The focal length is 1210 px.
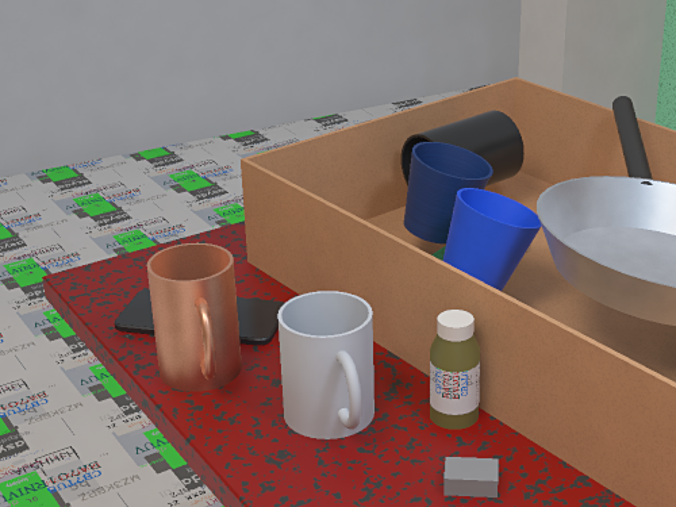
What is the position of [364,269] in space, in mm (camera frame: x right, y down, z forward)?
(25, 15, 1130)

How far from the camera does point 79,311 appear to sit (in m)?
1.223

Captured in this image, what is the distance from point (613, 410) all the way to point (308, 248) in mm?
395

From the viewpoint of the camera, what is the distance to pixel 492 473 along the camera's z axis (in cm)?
93.5

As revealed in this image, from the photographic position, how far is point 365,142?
1.350m

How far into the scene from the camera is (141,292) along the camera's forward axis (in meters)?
1.238

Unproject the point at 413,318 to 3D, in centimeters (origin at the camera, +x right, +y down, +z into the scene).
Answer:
(6.8, 5.9, 108.9)

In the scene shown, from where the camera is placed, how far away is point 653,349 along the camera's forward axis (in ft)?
3.669

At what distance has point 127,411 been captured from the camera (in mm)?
2305

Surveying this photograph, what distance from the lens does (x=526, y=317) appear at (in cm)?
96.0

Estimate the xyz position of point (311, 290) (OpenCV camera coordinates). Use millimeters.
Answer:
(-27, 37, 1219)

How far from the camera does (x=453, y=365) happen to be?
991 mm

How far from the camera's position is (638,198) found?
115.9 centimetres
